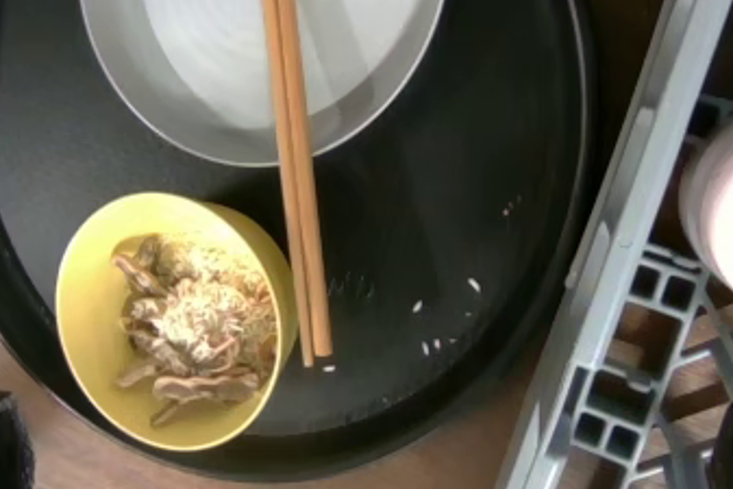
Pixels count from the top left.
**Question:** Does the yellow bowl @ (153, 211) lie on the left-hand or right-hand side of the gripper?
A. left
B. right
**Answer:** A

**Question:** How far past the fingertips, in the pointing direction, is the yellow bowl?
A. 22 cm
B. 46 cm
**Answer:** A

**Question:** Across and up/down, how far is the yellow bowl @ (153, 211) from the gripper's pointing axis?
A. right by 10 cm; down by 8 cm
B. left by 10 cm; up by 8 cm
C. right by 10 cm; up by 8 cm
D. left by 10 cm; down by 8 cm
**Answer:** D

